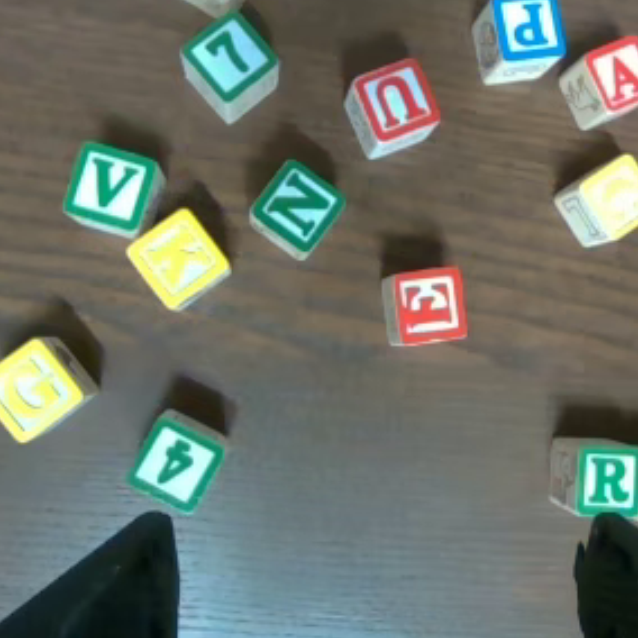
**If the image centre were the origin and the x-axis pointed left, would the yellow block at <176, 254>'s x value be negative or positive?**
positive

**Starting at the yellow block at <176, 254> in the picture, which horizontal direction leads toward the red-lettered cube at <425, 315>, left or right?**
right

